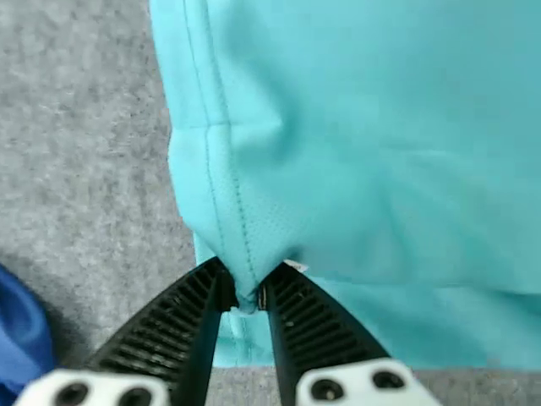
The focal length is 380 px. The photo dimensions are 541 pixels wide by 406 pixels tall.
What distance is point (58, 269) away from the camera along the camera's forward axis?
17.8cm

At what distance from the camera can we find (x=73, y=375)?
2.93 inches

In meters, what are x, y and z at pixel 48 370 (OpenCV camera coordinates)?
(-0.090, 0.073, 0.163)

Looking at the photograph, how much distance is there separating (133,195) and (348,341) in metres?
0.115

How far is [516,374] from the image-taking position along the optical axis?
177mm

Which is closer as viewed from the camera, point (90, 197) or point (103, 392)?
point (103, 392)

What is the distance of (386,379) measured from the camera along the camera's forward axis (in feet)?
0.248

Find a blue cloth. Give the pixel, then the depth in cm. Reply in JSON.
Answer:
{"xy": [21, 339], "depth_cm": 16.0}

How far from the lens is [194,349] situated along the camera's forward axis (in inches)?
3.39

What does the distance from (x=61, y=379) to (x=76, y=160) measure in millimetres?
112

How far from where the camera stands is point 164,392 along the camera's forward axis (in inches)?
2.86

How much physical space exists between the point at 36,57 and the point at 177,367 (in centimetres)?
13.8

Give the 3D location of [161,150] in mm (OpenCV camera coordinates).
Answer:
(-42, -20, 162)

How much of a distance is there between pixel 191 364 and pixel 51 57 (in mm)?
135

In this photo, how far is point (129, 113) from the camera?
0.158m

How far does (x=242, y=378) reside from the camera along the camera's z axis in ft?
0.612

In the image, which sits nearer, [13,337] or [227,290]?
[227,290]

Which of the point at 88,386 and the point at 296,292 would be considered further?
the point at 296,292
